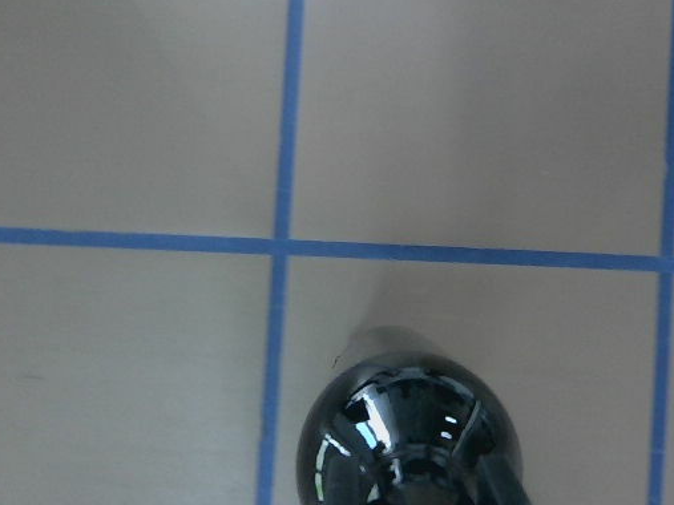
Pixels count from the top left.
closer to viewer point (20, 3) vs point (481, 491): point (481, 491)
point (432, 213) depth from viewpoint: 0.379 metres
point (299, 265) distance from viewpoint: 0.380 metres
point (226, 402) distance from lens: 0.378 metres
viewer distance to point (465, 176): 0.379 metres
